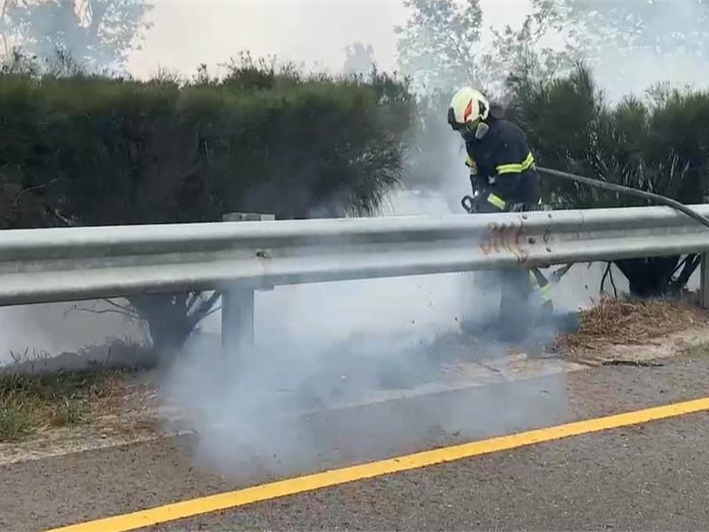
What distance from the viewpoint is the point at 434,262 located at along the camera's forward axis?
4.84 meters

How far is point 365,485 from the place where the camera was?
3266 mm

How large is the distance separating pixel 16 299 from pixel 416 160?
10.9ft

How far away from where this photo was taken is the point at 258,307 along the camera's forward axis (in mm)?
5317

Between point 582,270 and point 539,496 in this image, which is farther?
point 582,270

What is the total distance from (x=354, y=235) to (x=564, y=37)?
5649 mm

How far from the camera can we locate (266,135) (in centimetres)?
548

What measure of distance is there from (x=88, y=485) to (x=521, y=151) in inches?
139

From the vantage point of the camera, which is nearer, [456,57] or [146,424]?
[146,424]

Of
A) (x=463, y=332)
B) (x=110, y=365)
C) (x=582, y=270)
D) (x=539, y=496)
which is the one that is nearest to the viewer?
(x=539, y=496)

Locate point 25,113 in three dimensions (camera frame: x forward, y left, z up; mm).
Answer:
(4692, 1473, 681)

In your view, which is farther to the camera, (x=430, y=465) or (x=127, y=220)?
(x=127, y=220)

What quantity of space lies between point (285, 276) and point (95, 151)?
49.1 inches

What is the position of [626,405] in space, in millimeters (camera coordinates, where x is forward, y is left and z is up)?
(4226, -1096, -563)

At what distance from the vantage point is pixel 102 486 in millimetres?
3178

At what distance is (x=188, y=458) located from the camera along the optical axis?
346 centimetres

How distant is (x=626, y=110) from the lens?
23.2 feet

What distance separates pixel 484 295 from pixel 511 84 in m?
2.44

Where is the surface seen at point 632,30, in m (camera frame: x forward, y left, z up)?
(9.41, -2.49, 2.11)

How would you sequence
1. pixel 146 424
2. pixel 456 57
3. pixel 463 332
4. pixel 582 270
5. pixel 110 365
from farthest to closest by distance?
pixel 456 57
pixel 582 270
pixel 463 332
pixel 110 365
pixel 146 424

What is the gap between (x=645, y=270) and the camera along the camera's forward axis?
270 inches

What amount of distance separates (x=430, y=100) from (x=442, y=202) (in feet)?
2.27

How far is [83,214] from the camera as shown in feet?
16.6
